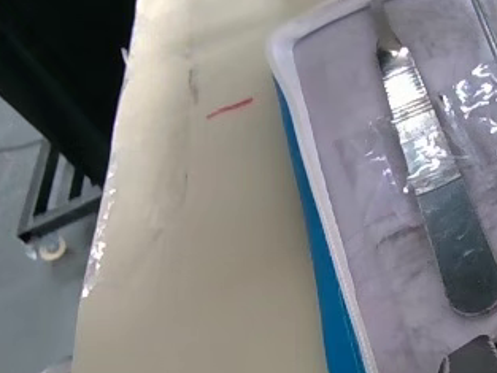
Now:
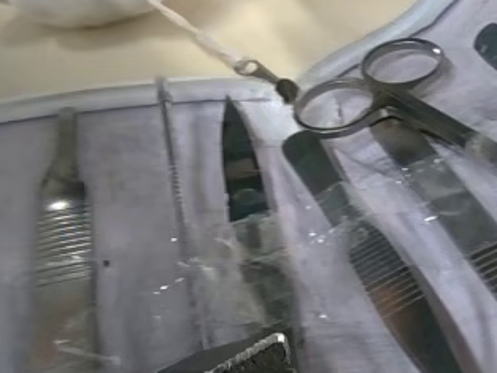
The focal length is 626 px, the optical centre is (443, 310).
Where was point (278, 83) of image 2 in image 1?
out of view
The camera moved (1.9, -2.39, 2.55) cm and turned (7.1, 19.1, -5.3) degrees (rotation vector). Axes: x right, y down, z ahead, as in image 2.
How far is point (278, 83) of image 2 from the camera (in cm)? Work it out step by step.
Same point in image 1: out of view, so can't triangulate
Depth by eye ≈ 15.8 cm
